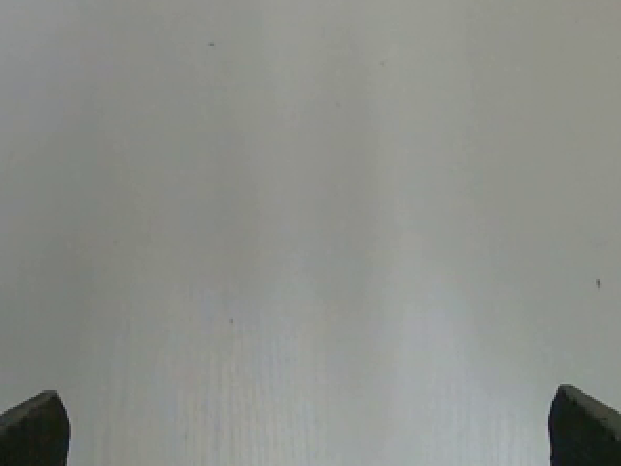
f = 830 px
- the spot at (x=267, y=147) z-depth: 31 cm
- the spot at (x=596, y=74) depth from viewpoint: 37 cm
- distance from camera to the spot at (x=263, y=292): 30 cm
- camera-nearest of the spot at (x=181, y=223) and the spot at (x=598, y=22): the spot at (x=181, y=223)
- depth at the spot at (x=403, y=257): 33 cm
